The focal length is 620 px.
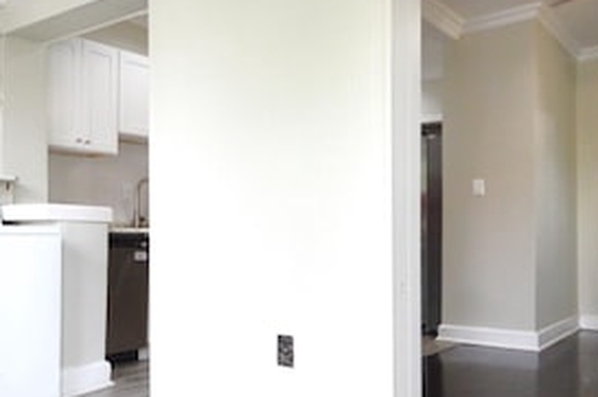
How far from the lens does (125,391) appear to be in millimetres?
3330

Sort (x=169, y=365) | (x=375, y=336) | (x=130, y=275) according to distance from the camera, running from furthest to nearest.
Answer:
1. (x=130, y=275)
2. (x=169, y=365)
3. (x=375, y=336)

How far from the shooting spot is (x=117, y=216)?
4.71 m

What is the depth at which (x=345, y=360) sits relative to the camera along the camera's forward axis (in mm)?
2207

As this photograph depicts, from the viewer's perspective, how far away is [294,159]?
93.7 inches

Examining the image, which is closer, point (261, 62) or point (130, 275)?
point (261, 62)

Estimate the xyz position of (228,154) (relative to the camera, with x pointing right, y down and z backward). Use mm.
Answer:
(-290, -176, -2570)

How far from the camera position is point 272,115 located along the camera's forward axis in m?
2.45

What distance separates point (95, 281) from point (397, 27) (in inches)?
85.4

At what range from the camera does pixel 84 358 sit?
3.32 metres

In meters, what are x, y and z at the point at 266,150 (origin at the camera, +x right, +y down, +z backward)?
(-0.13, -0.19, -2.46)

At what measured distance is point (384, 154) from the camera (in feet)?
7.04

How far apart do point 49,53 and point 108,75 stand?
466mm

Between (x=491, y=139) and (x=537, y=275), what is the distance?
1104 mm

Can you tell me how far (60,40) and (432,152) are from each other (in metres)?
3.23

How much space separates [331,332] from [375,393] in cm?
27

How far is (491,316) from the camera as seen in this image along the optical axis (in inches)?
188

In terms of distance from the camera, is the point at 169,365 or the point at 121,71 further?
the point at 121,71

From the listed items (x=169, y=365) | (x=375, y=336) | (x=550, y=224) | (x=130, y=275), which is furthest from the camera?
(x=550, y=224)

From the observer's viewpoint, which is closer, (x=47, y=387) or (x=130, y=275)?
(x=47, y=387)

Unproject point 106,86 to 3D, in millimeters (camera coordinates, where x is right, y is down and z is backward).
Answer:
(-1352, -774, -4360)

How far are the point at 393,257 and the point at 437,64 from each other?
4.57 m

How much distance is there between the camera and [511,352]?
4.54 meters
